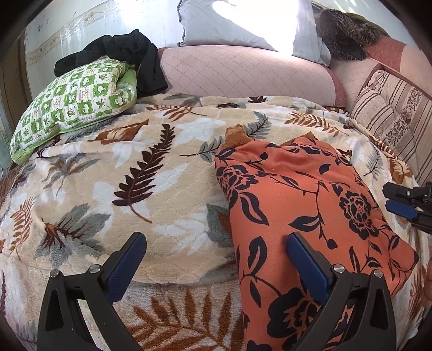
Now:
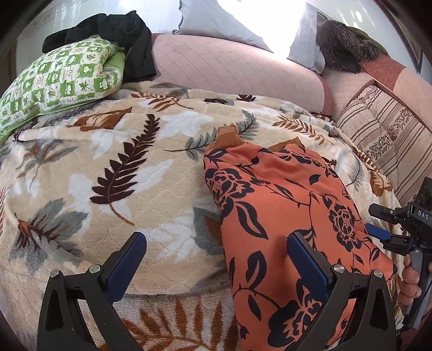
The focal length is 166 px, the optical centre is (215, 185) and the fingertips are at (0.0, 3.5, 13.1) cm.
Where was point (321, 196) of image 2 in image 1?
[331, 184]
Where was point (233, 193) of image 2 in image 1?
[238, 185]
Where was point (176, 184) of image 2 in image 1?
[192, 184]
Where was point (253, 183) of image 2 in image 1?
[258, 175]
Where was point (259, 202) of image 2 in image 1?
[262, 191]
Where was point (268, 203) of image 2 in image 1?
[271, 192]
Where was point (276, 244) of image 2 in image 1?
[279, 230]
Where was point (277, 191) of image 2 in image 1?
[282, 181]
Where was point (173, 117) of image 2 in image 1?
[188, 125]
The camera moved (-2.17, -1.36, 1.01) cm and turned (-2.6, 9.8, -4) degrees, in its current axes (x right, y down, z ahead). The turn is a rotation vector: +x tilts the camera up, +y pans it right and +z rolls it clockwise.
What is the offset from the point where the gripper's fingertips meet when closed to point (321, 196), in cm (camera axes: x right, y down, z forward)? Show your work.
Same point in image 1: (331, 184)
Lens distortion: too large to triangulate
Depth: about 17.3 cm
Right of the camera: about 13.0 cm
Down from the camera: about 1.3 cm
Offset = (right, down, depth) - fingertips = (13.0, 1.3, 17.3) - (0.0, 3.5, 13.1) = (13.0, -2.2, 4.2) cm
Would closing now pinch that exact spot? no
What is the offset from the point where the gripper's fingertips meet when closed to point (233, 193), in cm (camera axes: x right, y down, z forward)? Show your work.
Same point in image 1: (238, 185)
Lens distortion: small
Corrected for the turn = (238, 185) rotated by (2.6, -9.8, 4) degrees = (210, 178)
Shift in x = 210 - 233 = -23 px
Pixels from centre = 210 - 215 = -5 px
Depth = (focal length * move right - pixels from centre * move ahead) / shift = (166 * (-2.17) - (-5) * 1.01) / (-23) = (-360.22 - (-5.05)) / (-23) = -355.17 / (-23) = 15.4 cm
Right of the camera = (x - centre x) * depth / focal length = (233 - 215) * 15.4 / 166 = 1.7 cm
Down from the camera = (y - centre y) * depth / focal length = (193 - 185) * 15.4 / 166 = 0.7 cm
Offset = (right, down, depth) - fingertips = (1.7, 0.7, 15.4) - (0.0, 3.5, 13.1) = (1.7, -2.8, 2.3) cm
Would closing now pinch that exact spot? no
